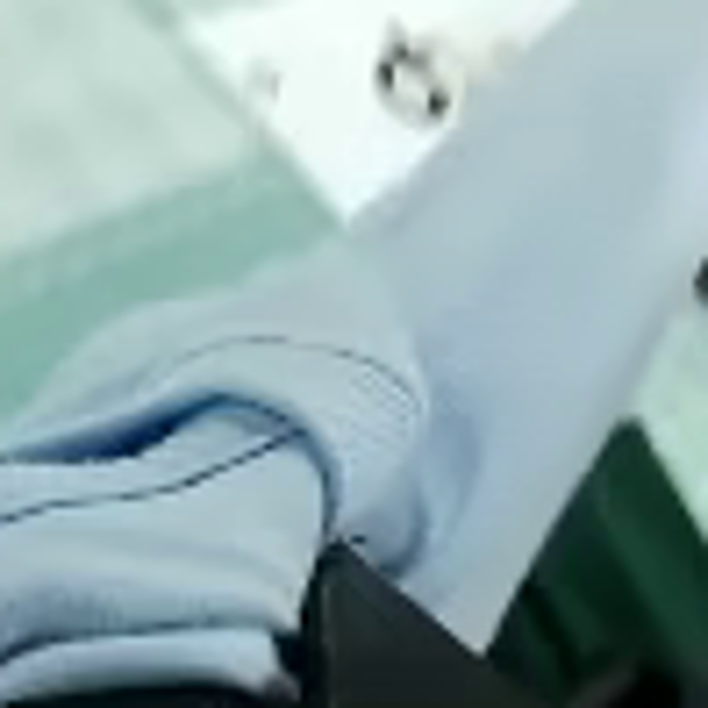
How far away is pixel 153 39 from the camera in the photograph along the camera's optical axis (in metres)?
1.082

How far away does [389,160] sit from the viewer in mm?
1153

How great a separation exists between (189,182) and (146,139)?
0.120 ft

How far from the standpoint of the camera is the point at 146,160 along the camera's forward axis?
1015 mm

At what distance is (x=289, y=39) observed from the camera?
1167 mm

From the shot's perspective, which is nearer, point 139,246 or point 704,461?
point 139,246

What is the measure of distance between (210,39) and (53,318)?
0.954ft

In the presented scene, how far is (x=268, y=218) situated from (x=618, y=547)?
0.292m

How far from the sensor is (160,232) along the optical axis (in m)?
0.987

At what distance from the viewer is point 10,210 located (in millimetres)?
929

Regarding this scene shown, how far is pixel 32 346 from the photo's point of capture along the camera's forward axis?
88.3cm

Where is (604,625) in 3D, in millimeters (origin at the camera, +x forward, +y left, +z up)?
(910, -131, -143)

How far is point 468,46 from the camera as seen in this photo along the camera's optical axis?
1.290 meters

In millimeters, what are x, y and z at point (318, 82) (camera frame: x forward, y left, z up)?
(1157, 24, 184)

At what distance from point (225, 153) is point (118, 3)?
12.2 centimetres

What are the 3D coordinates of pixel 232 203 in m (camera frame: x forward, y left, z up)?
(1.037, 0.073, 0.091)

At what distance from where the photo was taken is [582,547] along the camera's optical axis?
3.060 ft

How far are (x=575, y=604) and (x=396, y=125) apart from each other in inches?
16.01
